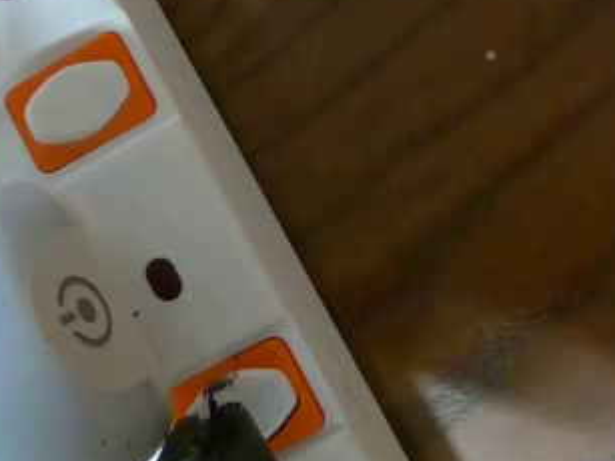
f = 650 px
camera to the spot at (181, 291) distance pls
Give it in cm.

9.8 cm.

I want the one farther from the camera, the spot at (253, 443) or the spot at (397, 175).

The spot at (397, 175).

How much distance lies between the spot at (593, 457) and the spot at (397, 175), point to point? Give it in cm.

5.3 cm.

